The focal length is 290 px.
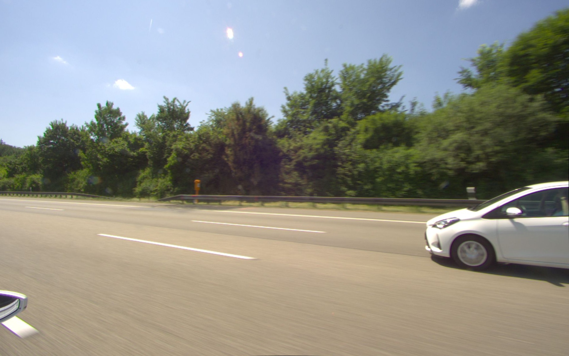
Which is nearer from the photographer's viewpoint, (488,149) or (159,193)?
(488,149)

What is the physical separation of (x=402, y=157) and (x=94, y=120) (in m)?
44.8

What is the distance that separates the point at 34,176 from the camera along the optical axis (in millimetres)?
52508

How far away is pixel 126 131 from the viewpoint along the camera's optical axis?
151ft

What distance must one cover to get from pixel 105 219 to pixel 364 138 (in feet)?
61.0

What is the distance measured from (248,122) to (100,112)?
29.5 m

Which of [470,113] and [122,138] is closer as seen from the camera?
[470,113]

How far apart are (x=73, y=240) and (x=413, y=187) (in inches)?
761

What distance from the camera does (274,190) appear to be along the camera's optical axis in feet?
88.4

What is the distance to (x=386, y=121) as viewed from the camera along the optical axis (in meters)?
23.0

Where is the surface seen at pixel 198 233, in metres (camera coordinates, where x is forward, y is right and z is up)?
(9.00, -2.68, -1.50)

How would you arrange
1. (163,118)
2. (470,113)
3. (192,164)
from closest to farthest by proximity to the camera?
(470,113)
(192,164)
(163,118)

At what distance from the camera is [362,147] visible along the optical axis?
2367 centimetres

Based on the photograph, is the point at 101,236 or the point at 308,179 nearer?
the point at 101,236

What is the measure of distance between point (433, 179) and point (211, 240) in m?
17.1

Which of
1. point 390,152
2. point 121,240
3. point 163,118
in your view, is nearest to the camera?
point 121,240

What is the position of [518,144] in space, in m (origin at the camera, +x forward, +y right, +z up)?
(16.98, 13.64, 2.18)

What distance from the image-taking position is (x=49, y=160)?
4957 centimetres

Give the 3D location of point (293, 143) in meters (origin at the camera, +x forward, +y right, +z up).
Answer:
(29.65, 0.91, 3.93)

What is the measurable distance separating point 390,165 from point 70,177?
49355 mm

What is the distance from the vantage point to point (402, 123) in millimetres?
22875

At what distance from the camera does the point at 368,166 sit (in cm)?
2250

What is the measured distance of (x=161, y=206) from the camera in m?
21.1
